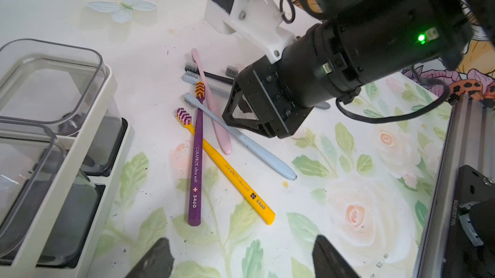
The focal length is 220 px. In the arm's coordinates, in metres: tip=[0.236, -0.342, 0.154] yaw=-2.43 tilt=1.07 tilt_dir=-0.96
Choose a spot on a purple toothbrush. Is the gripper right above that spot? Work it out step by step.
Purple toothbrush: pixel (195, 171)
Going straight down, the gripper lands at: (215, 269)
Gap right in the image ~ -0.032 m
Gap up in the image ~ 0.092 m
Image right, in the arm's axes = (cos(yaw), sin(yaw)) = (cos(-2.43), sin(-2.43)) = (-0.757, -0.653)
Image up, in the arm's axes = (-sin(yaw), cos(yaw)) = (0.653, -0.757)
Move = gap right * image right + gap up * image up = -0.032 * (-0.757, -0.653) + 0.092 * (0.653, -0.757) = (0.084, -0.049) m
New position = tip + move = (0.236, -0.342) + (0.084, -0.049) = (0.320, -0.391) m
Distance to move = sqrt(0.084**2 + (-0.049)**2) = 0.097 m
Lined up (within 0.02 m)? 0.097 >= 0.02, so no
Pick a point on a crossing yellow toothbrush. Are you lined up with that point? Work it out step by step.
Crossing yellow toothbrush: pixel (239, 179)
Going straight down, the gripper lands at: (215, 269)
Gap right in the image ~ 0.023 m
Gap up in the image ~ 0.087 m
Image right, in the arm's axes = (cos(yaw), sin(yaw)) = (cos(-2.43), sin(-2.43)) = (-0.757, -0.653)
Image up, in the arm's axes = (-sin(yaw), cos(yaw)) = (0.653, -0.757)
Move = gap right * image right + gap up * image up = 0.023 * (-0.757, -0.653) + 0.087 * (0.653, -0.757) = (0.039, -0.081) m
New position = tip + move = (0.236, -0.342) + (0.039, -0.081) = (0.275, -0.423) m
Distance to move = sqrt(0.039**2 + (-0.081)**2) = 0.090 m
Lined up (within 0.02 m)? 0.090 >= 0.02, so no
